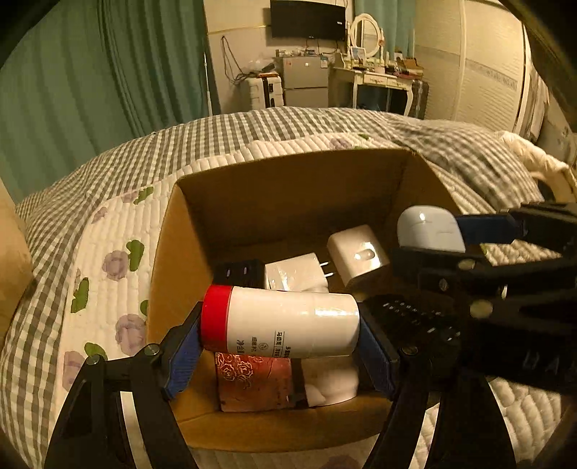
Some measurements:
Question: Say the depth of the red patterned packet at (252, 382). (Unit: centimeters)
Answer: 16.2 centimeters

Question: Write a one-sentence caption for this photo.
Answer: A gripper holds a white bottle with a red cap above an open box of small items on a bed.

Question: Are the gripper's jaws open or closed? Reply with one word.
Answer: Closed

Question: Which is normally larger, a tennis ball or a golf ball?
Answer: A tennis ball

Question: The case at (428, 231) — depth? (Unit: centimeters)
Answer: 9.8 centimeters

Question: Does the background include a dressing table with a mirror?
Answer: Yes, it does

Question: Where along the depth axis is the black charger at (237, 271), counting from the camera? (Unit: centimeters)
Answer: 16.9 centimeters

